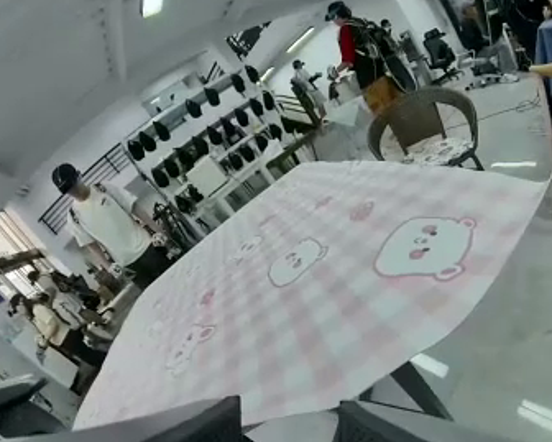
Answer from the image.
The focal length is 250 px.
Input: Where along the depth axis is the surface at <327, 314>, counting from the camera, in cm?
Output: 18.9 cm, roughly.
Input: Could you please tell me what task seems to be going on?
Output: Possibly handling or spreading a table cover, though it's unclear.
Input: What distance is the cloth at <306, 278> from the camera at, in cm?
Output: Roughly 25.2 cm from the viewpoint.
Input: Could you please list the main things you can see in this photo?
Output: There is a table with a pink and white checked cover, a wicker-style chair, racks holding dark items, and several people.
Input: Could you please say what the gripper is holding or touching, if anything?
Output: Nothing is clearly held.
